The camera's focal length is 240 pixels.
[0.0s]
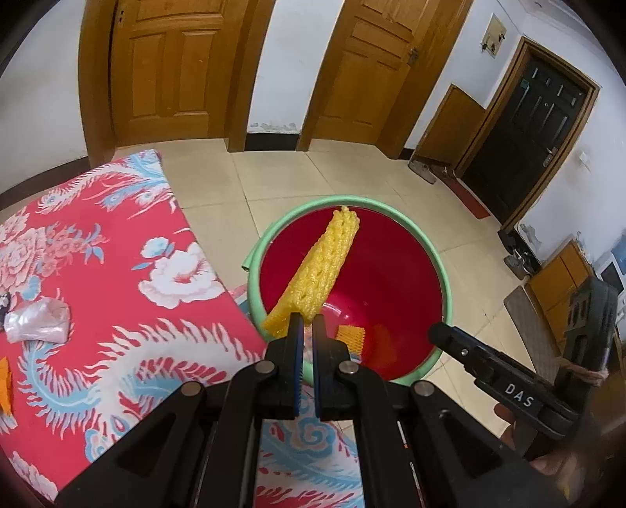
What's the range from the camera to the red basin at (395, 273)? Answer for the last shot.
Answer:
35.9 centimetres
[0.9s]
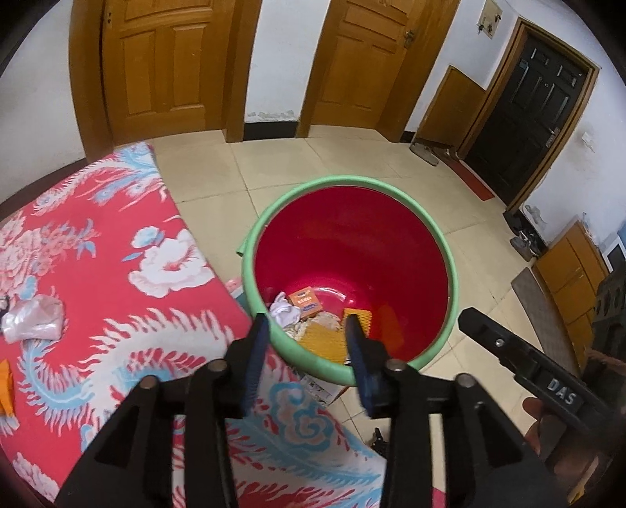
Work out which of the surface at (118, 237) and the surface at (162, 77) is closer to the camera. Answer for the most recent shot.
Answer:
the surface at (118, 237)
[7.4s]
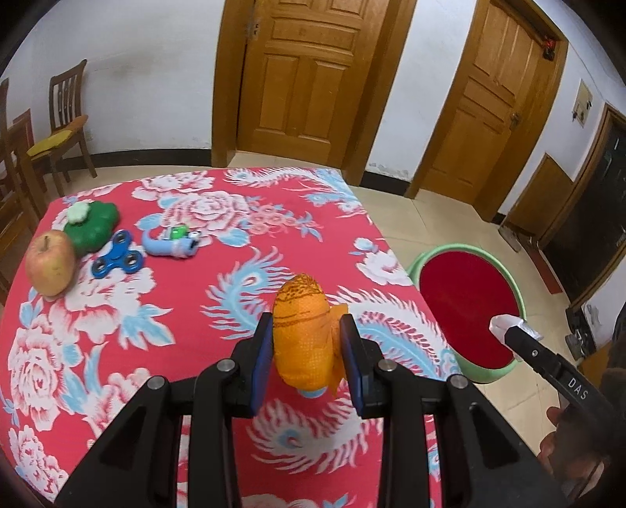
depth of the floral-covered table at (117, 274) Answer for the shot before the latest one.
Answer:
14.7 centimetres
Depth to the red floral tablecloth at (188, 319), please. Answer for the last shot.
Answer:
18.9 centimetres
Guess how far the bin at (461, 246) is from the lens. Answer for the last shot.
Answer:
36.9 centimetres
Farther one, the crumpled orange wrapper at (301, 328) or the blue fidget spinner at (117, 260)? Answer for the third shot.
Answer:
the blue fidget spinner
